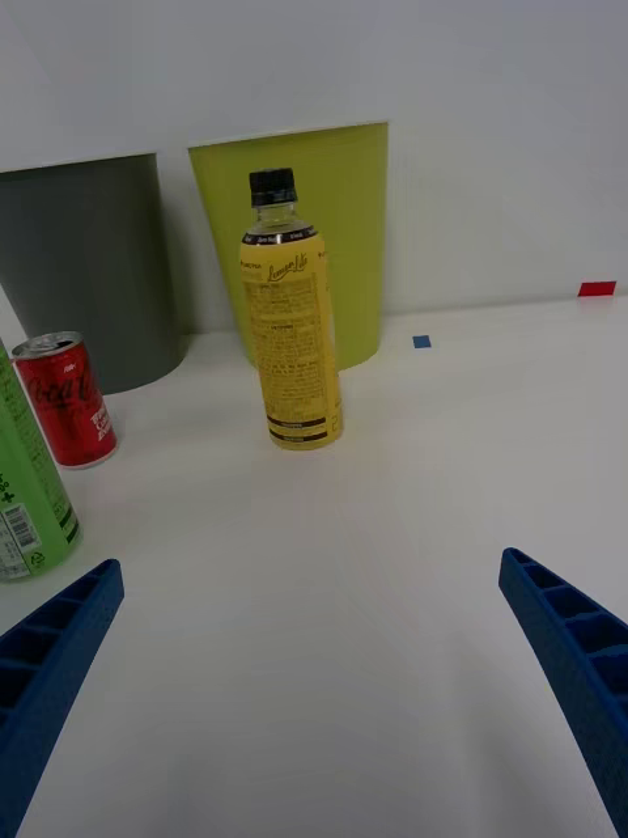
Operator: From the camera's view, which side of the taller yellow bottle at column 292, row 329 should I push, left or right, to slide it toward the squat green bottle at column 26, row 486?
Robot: right
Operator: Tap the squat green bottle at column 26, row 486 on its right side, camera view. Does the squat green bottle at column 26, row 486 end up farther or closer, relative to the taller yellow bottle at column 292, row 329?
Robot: farther
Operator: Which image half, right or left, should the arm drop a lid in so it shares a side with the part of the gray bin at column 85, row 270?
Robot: left
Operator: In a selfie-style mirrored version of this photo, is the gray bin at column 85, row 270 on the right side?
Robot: yes
